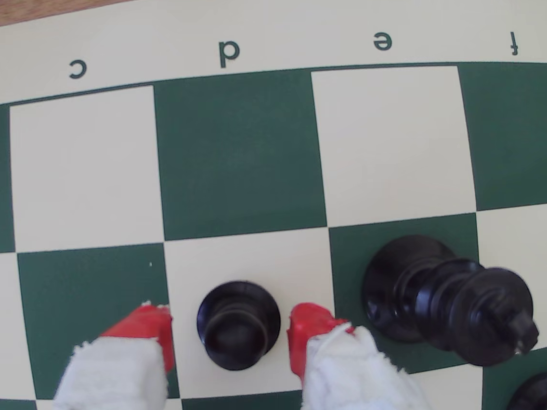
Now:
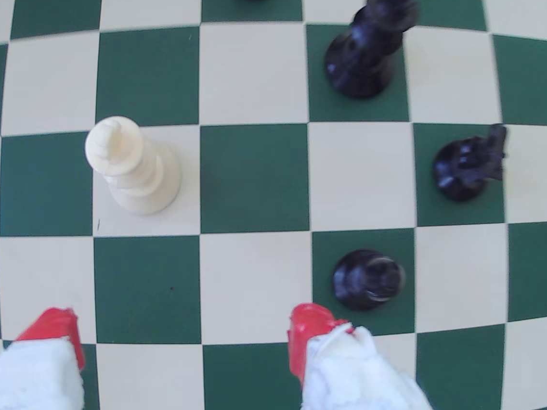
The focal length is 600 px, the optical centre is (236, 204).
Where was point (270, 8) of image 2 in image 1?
[278, 206]
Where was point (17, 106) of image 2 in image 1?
out of view
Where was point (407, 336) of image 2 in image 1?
out of view
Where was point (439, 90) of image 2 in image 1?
hidden
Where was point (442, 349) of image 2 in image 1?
out of view
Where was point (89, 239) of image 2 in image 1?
out of view
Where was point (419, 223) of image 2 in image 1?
out of view
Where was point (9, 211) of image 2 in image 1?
out of view
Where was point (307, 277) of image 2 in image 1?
out of view
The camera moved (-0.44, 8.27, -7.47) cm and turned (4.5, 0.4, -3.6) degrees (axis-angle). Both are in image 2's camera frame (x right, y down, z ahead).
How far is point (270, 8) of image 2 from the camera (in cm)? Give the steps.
Match in image 1: (278, 206)
Lens distortion: too large to triangulate
Depth: about 20.6 cm
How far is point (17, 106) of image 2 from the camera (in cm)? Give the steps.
Match in image 1: out of view, so can't triangulate
Depth: about 20.5 cm
